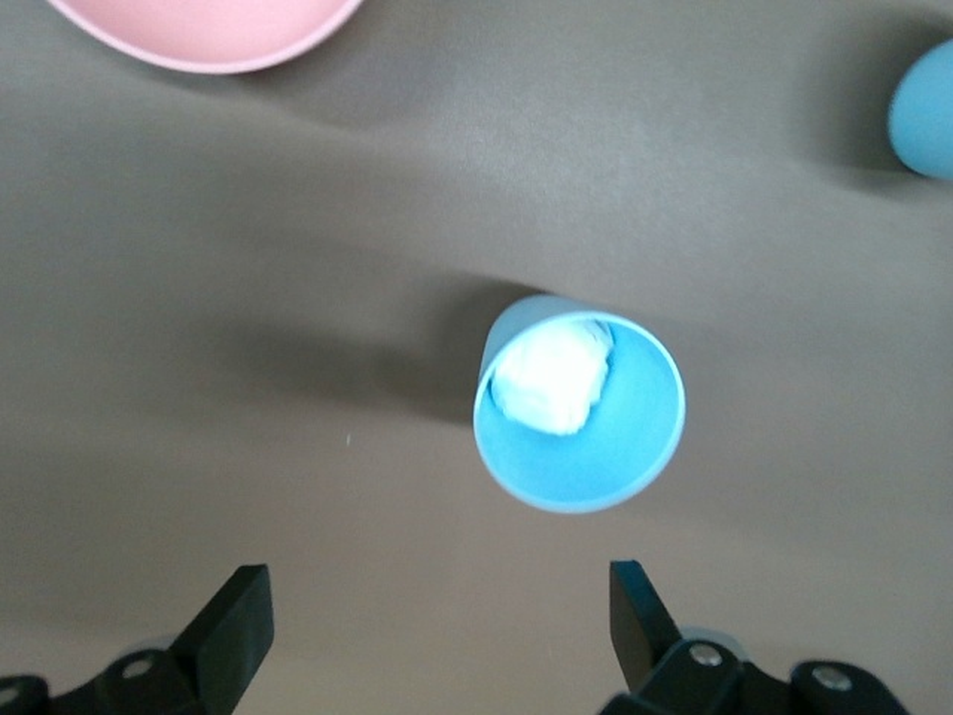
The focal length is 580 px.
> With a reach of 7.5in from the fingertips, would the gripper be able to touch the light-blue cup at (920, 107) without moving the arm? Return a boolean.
False
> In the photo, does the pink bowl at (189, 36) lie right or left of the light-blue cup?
left
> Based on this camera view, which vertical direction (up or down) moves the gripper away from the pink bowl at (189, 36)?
down
